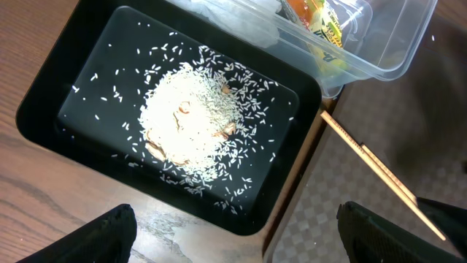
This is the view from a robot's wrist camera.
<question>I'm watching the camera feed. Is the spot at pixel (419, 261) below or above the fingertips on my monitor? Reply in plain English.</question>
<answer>In the picture, the spot at pixel (419, 261) is below the fingertips.</answer>
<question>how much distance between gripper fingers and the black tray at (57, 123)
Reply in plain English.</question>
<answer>Measured from the fingertips, the black tray is 267 millimetres away.</answer>
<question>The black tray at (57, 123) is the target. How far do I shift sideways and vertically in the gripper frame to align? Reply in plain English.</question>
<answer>Aligning the claw with the black tray at (57, 123) in the end effector's frame takes 201 millimetres to the left and 36 millimetres down.</answer>
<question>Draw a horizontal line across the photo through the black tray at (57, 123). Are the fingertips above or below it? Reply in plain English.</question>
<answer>In the photo, the fingertips are below the black tray at (57, 123).</answer>
